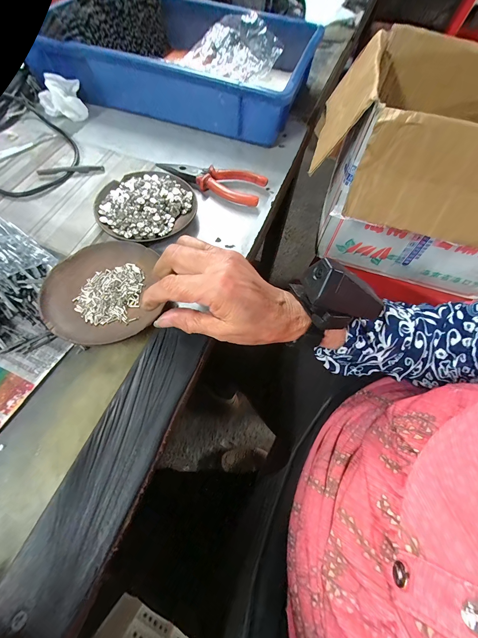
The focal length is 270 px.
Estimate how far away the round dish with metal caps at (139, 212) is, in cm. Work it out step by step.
Edges: (94, 207), (197, 207)
Physical span across the line of sight ≈ 12.1 cm
Span in the image = 197 - 94 = 103 px
Depth = focal length * physical span / span in the image = 270 * 12.1 / 103 = 31.7 cm
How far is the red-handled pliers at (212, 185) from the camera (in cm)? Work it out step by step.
Edges: (155, 165), (257, 195)
Physical span across the line of sight ≈ 13.9 cm
Span in the image = sqrt((257 - 155)^2 + (195 - 165)^2) = 106 px
Depth = focal length * physical span / span in the image = 270 * 13.9 / 106 = 35.4 cm
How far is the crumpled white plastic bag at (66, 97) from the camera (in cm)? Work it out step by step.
Edges: (39, 103), (83, 103)
Physical span across the line of sight ≈ 6.5 cm
Span in the image = 83 - 39 = 44 px
Depth = focal length * physical span / span in the image = 270 * 6.5 / 44 = 39.9 cm
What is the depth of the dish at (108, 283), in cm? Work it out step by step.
Edges: (39, 304), (163, 304)
Physical span across the line of sight ≈ 11.9 cm
Span in the image = 163 - 39 = 124 px
Depth = focal length * physical span / span in the image = 270 * 11.9 / 124 = 25.9 cm
